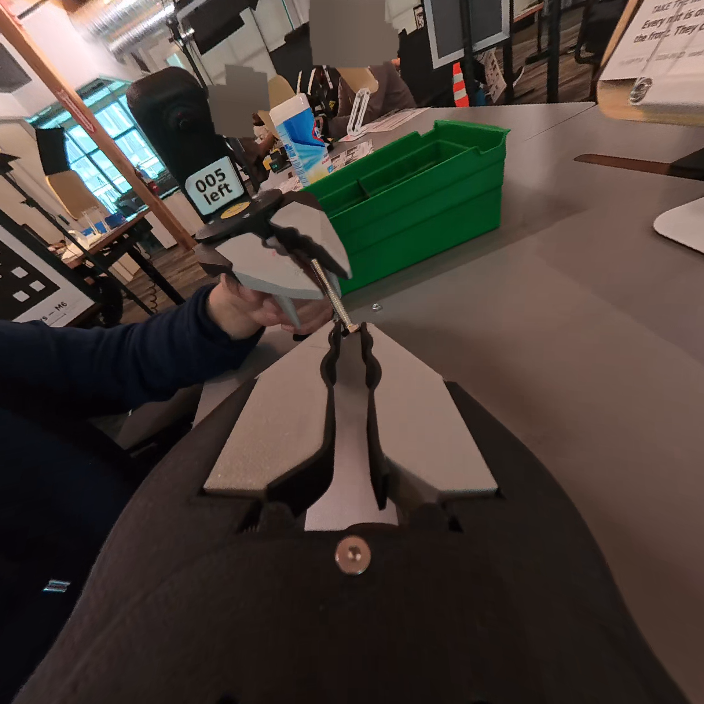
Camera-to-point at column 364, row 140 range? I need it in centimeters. 116.6
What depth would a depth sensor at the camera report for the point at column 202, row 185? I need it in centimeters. 22.0
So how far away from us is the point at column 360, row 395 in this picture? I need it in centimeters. 26.9
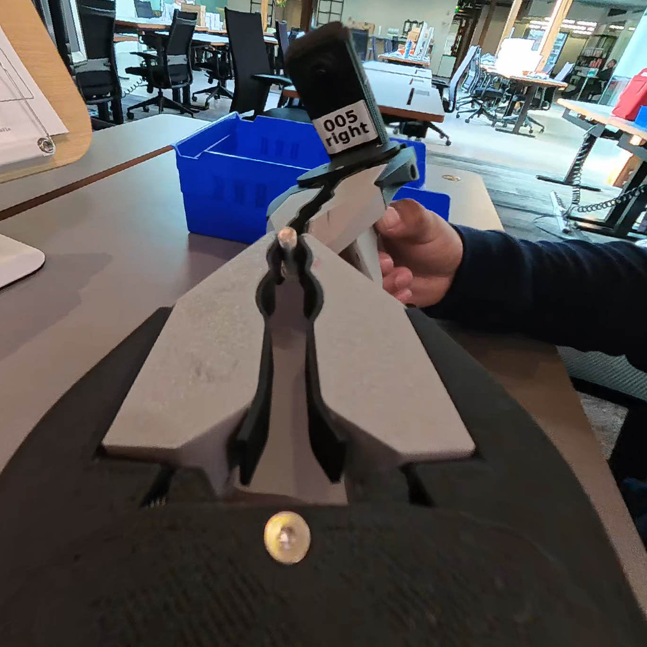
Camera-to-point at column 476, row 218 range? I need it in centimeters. 59.9
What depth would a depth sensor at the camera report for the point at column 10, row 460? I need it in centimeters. 6.2
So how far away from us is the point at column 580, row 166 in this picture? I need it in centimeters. 318.6
